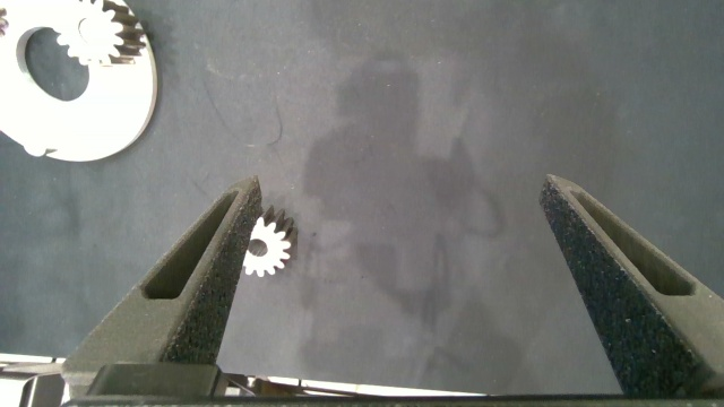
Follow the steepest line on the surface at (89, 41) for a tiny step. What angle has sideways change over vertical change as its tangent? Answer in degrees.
83 degrees
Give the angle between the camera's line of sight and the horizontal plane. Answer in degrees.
71 degrees
